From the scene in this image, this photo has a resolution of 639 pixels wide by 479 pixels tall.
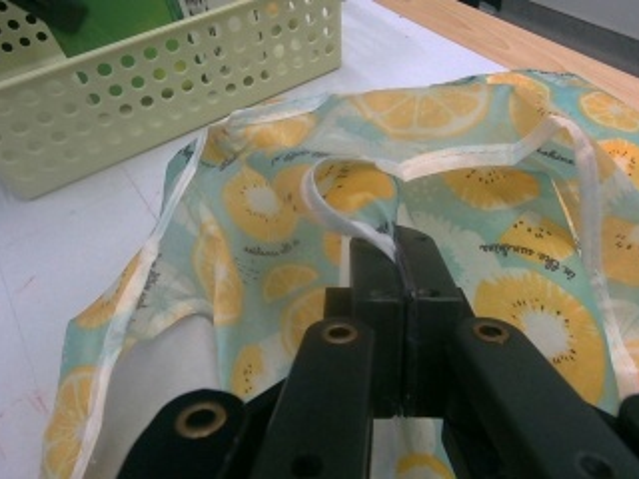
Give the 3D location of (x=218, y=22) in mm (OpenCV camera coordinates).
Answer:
(-67, -145, 294)

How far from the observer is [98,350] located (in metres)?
0.178

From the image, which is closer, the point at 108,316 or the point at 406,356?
the point at 406,356

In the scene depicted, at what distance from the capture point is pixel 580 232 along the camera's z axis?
18.1cm

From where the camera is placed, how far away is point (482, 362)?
0.212ft

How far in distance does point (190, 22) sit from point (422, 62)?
0.658ft

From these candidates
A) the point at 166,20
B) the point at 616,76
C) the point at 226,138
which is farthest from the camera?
the point at 616,76

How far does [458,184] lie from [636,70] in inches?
65.34

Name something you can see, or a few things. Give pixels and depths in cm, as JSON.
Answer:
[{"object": "lemon-print bag", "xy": [544, 240], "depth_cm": 17.8}]

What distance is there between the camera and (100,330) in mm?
181

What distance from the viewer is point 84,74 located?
10.70 inches

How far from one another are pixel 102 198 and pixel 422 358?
28.9 centimetres

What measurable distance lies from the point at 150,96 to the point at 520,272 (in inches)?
10.33

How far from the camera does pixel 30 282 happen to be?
271mm

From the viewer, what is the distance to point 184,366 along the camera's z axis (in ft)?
0.737

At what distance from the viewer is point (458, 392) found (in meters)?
0.074

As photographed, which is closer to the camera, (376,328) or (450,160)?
(376,328)

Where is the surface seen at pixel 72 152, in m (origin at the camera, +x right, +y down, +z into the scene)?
(-0.166, -0.059, 0.304)
